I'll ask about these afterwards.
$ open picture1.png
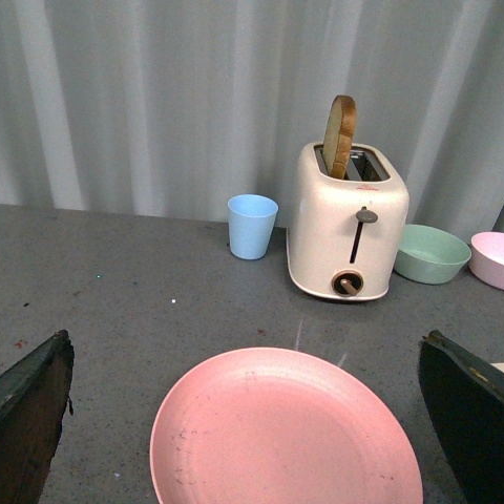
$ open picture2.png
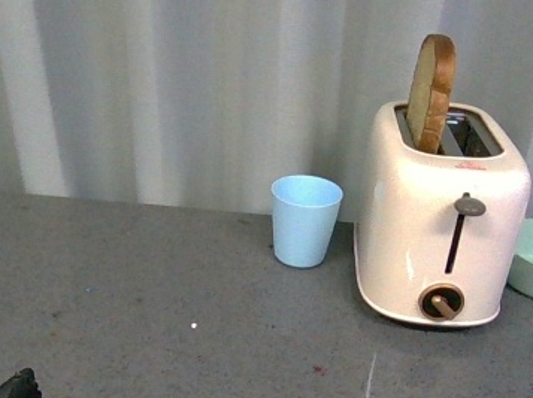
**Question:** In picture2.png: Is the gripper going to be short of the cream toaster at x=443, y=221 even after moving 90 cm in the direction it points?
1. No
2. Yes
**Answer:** 1. No

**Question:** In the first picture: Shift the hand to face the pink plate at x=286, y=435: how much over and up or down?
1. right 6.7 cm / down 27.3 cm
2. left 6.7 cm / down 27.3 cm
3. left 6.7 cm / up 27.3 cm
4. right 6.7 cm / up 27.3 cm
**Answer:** 1. right 6.7 cm / down 27.3 cm

